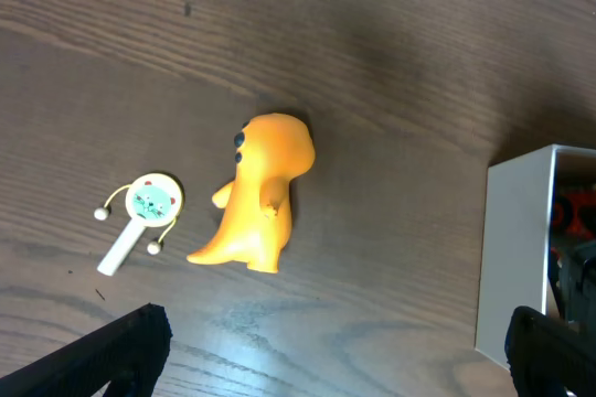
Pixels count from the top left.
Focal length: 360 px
Need the left-right offset of the small white rattle toy @ (155, 194) wrt the fingertips.
A) 16.7 cm left B) 16.7 cm right
Answer:
A) 16.7 cm left
How far is the white stick handle @ (132, 232) from the end effector fingertips?
A) 14.8 cm B) 29.7 cm C) 59.8 cm
Answer:
B) 29.7 cm
The small white rattle toy @ (155, 194) — how far ahead of the fingertips along the approach axis?
A) 14.7 cm B) 23.1 cm
Answer:
B) 23.1 cm
